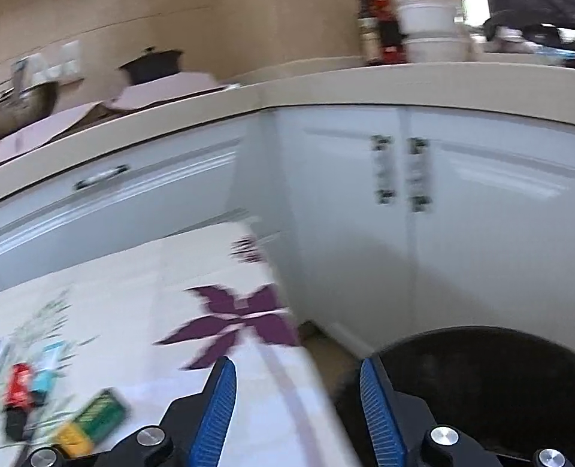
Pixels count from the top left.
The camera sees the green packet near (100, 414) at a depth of 18 centimeters.
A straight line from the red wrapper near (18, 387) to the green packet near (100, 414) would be 10 centimeters long.
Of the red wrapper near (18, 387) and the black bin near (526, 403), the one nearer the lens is the red wrapper.
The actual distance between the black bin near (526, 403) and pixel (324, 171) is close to 58 centimeters.
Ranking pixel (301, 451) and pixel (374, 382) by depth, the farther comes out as pixel (301, 451).
